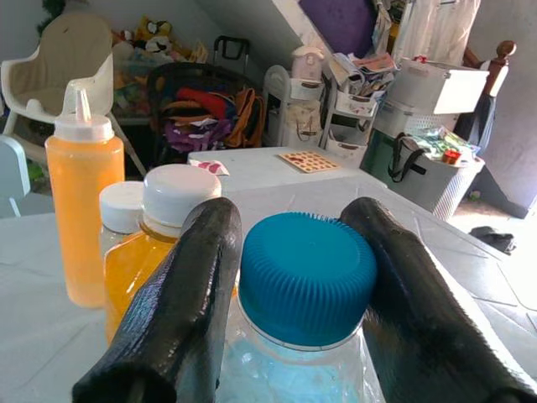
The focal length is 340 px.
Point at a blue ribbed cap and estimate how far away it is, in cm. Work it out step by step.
Pixel: (308, 269)
Edges: (242, 267), (370, 293)
Apparent size = √((370 - 242)² + (293 - 267)²) = 131 px
Real size ≈ 2.9 cm
Distance = focal length × real size / apparent size = 340 × 2.9 / 131 = 7.5 cm
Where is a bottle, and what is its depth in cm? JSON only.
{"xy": [85, 151], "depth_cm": 24.3}
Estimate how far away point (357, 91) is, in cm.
157.4
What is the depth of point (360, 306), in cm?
7.4
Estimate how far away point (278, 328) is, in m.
0.075
